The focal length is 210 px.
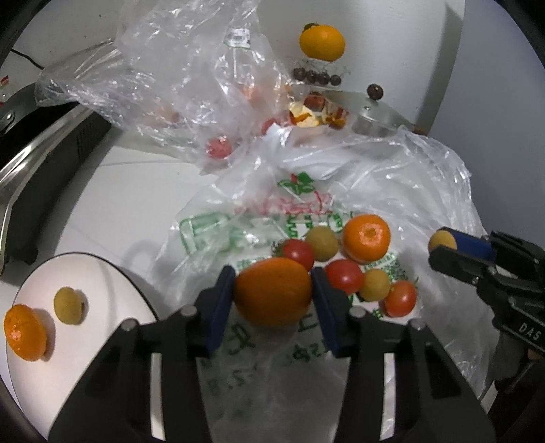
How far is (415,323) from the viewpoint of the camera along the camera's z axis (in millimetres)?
62

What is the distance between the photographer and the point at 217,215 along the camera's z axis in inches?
6.21

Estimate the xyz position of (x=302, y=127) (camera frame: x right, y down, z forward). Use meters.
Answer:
(0.025, -0.072, 0.150)

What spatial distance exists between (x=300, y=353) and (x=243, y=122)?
223mm

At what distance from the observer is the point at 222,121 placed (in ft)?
0.667

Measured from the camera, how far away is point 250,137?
229 mm

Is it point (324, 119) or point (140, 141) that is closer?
point (140, 141)

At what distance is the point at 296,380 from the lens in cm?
10.0

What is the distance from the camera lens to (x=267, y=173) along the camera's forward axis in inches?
6.27

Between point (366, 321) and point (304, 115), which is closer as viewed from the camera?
point (366, 321)

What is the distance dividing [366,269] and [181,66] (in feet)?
0.871

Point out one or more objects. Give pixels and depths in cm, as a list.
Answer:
- printed plastic bag [238, 232]: 15.7 cm
- table [129, 191]: 19.0 cm

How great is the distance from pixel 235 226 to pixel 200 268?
0.043 m

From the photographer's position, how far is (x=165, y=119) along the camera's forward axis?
0.209m

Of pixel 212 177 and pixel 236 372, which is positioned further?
pixel 212 177

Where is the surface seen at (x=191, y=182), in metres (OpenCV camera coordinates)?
(-0.084, -0.040, 0.208)

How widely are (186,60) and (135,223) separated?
0.567 ft

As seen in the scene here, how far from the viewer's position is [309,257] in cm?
14.3
